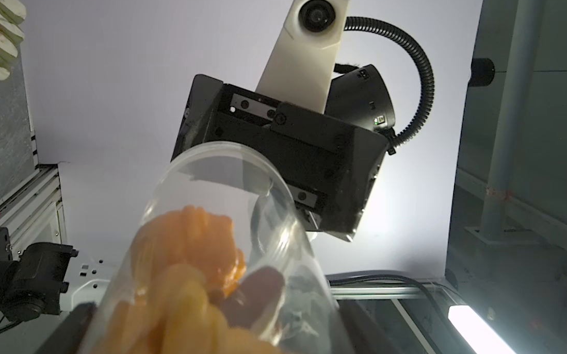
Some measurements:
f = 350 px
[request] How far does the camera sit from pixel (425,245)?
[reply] 95.2 cm.
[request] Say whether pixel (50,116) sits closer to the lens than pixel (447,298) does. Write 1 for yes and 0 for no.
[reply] 1
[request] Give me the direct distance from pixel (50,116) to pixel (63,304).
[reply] 41.5 cm.
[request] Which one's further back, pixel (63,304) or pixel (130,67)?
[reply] Pixel (130,67).
